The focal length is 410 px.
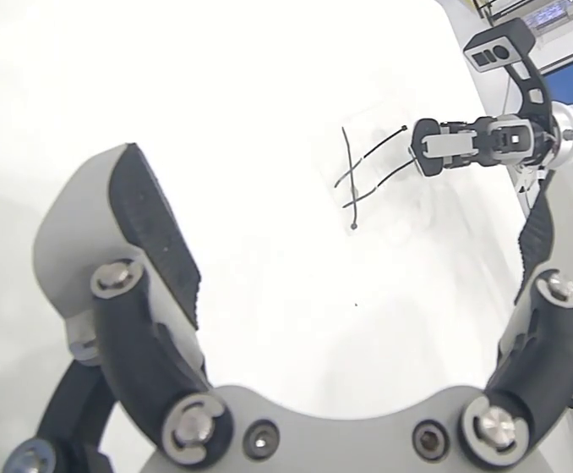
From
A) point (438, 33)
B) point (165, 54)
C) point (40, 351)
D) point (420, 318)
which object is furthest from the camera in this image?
point (438, 33)

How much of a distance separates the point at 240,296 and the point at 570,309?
186 millimetres

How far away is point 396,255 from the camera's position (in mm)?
377

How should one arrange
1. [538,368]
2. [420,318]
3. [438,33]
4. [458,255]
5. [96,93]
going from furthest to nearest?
[438,33]
[458,255]
[420,318]
[96,93]
[538,368]

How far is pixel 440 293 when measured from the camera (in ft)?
1.385

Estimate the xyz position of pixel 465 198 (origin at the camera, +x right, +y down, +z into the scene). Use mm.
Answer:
(256, -51, 554)

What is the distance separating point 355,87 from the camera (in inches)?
16.13

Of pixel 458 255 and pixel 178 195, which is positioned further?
pixel 458 255

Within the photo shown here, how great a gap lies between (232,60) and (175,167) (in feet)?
0.347

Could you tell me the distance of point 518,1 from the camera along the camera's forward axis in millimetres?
3894

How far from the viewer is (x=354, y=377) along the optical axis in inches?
11.55

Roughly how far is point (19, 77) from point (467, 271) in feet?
1.545

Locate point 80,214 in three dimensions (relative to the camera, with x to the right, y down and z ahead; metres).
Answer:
(-0.041, -0.005, 0.086)

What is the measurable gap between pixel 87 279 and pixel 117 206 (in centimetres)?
1.5

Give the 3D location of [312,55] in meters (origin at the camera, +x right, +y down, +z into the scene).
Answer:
(0.023, -0.172, 0.366)

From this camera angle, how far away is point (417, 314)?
1.234 ft

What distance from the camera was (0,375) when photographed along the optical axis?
16.1 centimetres

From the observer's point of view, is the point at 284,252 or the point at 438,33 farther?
the point at 438,33

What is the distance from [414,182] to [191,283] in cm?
39.4

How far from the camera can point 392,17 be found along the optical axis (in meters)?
0.547

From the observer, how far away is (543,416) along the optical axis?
64 millimetres

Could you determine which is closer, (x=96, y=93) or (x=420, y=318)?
(x=96, y=93)

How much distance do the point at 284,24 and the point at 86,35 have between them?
19.3 cm
